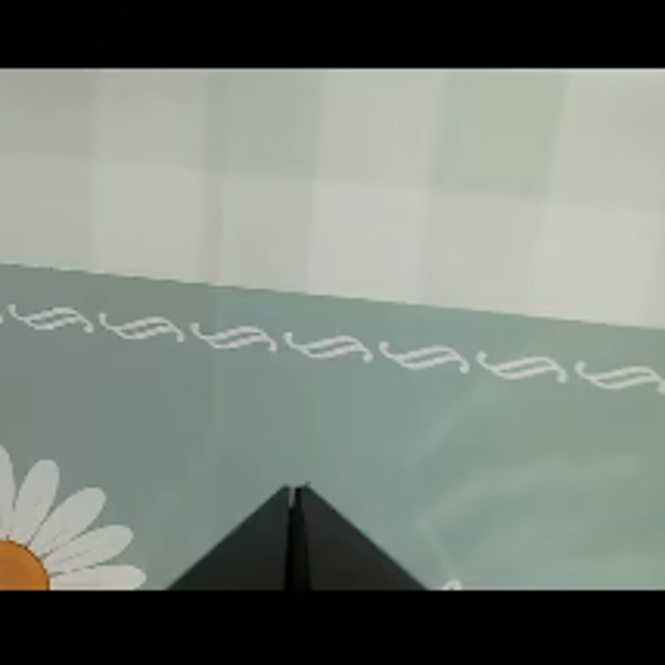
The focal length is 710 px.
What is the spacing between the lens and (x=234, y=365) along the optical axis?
276 millimetres

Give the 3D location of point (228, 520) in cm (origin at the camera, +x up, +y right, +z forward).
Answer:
(-7.9, -4.3, 29.2)

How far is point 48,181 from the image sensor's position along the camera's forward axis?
26.5 cm

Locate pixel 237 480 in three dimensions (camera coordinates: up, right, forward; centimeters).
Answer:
(-6.1, -3.9, 28.8)

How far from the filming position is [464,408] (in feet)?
0.912

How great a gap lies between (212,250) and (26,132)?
0.265ft

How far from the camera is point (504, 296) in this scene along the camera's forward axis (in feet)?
0.878

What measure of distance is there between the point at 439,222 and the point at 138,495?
164 mm

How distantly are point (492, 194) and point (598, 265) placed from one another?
4.6cm

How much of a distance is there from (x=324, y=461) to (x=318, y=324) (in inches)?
2.20

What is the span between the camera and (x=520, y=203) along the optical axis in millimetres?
260

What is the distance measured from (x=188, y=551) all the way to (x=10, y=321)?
12.0 centimetres

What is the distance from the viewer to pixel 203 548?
29.6cm

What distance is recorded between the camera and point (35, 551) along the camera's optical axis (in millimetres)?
299

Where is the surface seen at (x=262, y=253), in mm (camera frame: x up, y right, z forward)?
(30, -26, 268)

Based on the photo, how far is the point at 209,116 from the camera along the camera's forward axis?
25.8cm

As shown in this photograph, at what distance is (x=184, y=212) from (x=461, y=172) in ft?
0.333

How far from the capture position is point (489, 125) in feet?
0.839
